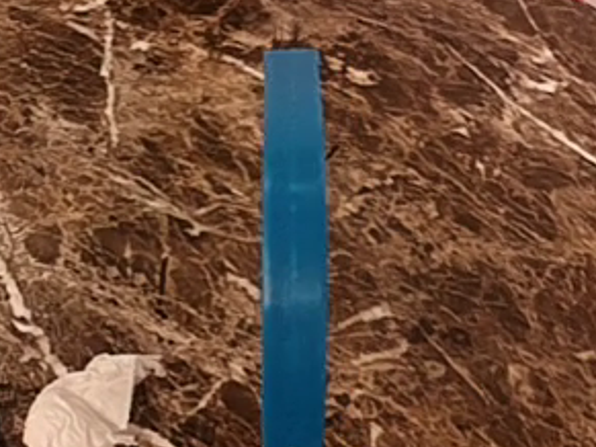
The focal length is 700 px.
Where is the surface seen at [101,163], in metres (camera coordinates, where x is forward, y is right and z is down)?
(0.289, -0.083, -0.025)

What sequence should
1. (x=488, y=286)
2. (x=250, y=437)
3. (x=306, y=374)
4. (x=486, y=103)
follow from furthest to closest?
(x=486, y=103)
(x=488, y=286)
(x=250, y=437)
(x=306, y=374)

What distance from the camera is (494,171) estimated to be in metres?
0.33

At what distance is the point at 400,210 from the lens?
304 mm

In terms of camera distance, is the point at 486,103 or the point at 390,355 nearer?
the point at 390,355

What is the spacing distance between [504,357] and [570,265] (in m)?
0.06

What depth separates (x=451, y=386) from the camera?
0.864 ft

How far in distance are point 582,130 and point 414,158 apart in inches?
4.19

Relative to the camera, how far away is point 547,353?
278 mm

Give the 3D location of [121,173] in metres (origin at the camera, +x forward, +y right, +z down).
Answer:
(0.289, -0.074, -0.021)

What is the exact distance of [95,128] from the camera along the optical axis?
298mm

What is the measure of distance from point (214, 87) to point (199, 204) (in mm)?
66

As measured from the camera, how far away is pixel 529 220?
0.31 m

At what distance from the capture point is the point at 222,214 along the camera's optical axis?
0.29m

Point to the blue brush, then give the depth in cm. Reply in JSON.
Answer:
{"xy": [293, 290], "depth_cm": 8.1}

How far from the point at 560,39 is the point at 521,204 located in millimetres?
137

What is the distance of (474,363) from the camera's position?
270mm

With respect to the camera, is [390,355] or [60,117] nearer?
[390,355]
